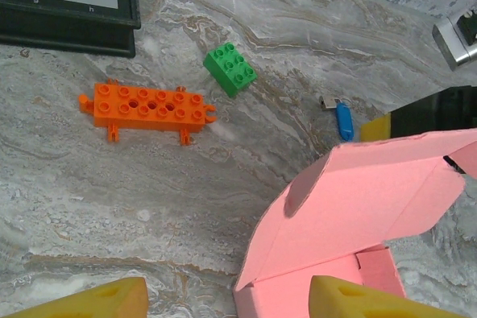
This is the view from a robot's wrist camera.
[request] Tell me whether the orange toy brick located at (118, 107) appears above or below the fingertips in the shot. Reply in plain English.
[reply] In the shot, the orange toy brick located at (118, 107) is above the fingertips.
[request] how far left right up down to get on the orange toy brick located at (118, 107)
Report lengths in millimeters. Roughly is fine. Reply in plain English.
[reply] To line the gripper up with the orange toy brick located at (118, 107), it should move 92 mm to the left and 10 mm up.
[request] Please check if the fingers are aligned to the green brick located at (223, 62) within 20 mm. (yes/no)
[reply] No
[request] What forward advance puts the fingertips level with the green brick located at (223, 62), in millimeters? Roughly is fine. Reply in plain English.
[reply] The along-axis distance from the fingertips to the green brick located at (223, 62) works out to 272 mm.
